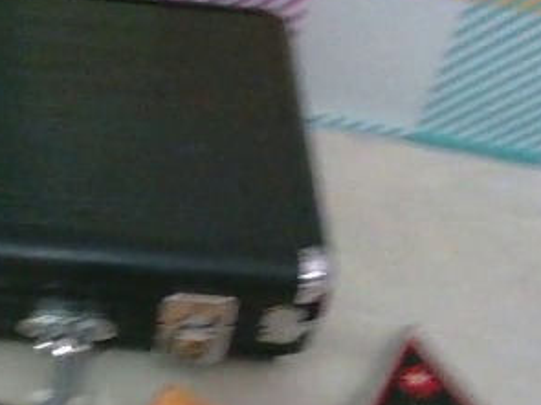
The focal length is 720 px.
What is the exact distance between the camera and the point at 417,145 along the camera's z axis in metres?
0.462

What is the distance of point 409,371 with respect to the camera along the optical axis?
0.320 m

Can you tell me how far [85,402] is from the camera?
285mm

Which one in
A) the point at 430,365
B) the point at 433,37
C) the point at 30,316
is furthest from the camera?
the point at 433,37

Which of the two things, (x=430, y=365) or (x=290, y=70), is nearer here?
(x=430, y=365)

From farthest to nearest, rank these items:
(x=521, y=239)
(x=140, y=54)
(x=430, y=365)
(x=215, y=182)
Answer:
1. (x=521, y=239)
2. (x=140, y=54)
3. (x=430, y=365)
4. (x=215, y=182)

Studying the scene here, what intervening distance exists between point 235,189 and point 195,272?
0.150ft

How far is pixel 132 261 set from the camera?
10.34 inches

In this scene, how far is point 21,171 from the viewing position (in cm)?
28.2

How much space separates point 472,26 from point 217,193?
0.723ft

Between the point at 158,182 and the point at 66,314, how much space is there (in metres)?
0.065

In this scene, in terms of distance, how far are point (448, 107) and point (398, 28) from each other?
0.209 ft

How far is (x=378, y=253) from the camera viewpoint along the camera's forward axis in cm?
38.5

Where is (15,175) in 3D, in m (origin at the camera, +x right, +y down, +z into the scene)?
(-0.102, -0.011, 0.281)

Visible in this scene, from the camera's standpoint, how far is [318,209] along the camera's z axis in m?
0.301

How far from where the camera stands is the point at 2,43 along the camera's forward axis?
13.57 inches

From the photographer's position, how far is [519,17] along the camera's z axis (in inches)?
17.10

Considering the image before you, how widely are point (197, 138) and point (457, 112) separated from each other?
8.56 inches

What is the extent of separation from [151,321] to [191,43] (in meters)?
0.158

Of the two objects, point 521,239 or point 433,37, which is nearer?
point 521,239

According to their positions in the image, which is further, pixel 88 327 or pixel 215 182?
pixel 215 182

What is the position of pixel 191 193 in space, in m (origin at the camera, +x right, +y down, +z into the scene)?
(-0.032, -0.003, 0.291)

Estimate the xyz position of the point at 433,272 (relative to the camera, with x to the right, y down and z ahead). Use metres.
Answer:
(0.083, 0.037, 0.382)
